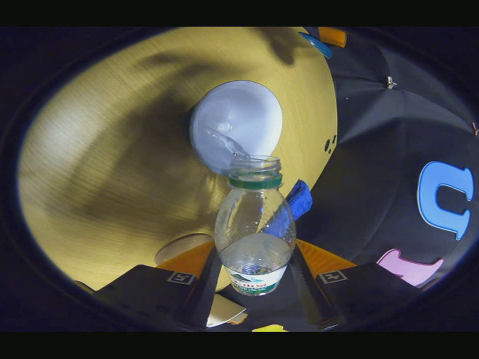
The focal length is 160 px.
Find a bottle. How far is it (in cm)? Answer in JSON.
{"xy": [255, 228], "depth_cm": 10.4}
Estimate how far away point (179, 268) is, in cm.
9.2
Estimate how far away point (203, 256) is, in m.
0.113
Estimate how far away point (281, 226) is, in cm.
10.8
